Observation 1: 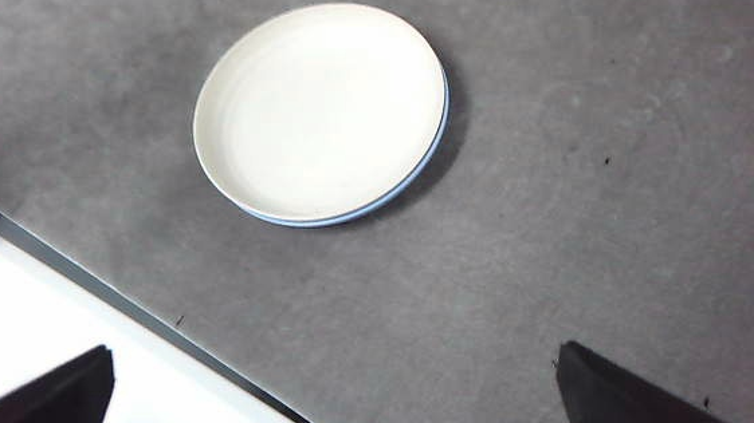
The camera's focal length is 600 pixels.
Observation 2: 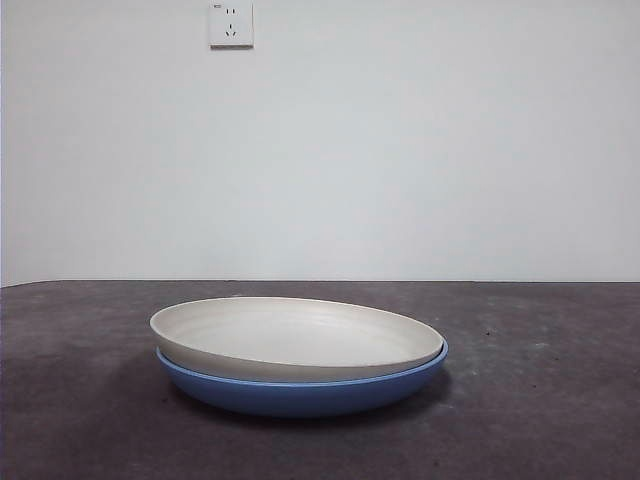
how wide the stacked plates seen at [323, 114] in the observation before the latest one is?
about 7.9 inches
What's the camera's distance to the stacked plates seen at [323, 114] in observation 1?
about 19.7 inches
